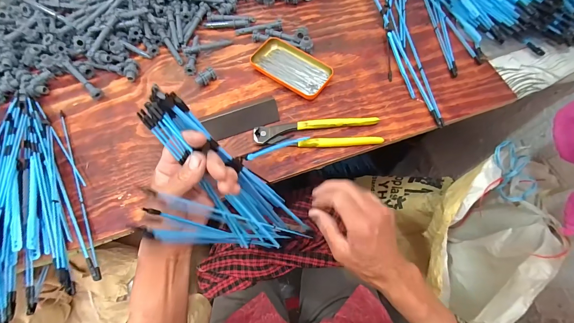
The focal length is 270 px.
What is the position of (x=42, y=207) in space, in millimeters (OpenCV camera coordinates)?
(-342, 64, 375)

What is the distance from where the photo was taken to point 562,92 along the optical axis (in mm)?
611

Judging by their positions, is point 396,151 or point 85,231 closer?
point 85,231

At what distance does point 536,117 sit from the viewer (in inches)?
26.50

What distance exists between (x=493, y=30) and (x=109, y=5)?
29.64 inches

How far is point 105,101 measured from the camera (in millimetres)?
498

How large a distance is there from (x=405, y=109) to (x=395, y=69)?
8.6 cm

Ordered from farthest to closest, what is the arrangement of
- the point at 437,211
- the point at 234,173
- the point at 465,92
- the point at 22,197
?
the point at 437,211 > the point at 465,92 > the point at 22,197 > the point at 234,173

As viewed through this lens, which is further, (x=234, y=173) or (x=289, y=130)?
(x=289, y=130)

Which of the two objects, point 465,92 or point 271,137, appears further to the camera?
point 465,92

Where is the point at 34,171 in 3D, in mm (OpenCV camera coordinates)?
(-383, 16, 408)

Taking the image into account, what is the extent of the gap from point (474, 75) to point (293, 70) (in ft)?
1.085

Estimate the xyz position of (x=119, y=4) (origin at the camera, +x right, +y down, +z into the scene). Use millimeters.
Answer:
(-342, -322, 549)

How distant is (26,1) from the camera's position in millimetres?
550

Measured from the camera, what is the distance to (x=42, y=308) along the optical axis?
0.656m

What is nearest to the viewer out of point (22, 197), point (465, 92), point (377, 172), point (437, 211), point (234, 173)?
point (234, 173)

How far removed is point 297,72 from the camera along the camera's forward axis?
1.634 ft

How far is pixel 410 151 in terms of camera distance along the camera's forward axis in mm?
1073

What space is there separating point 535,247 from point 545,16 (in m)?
0.421

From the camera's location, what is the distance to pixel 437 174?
1071 mm

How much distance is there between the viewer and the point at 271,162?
43.0 centimetres

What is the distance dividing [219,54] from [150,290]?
42.7 cm

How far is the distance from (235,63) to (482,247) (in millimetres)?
632
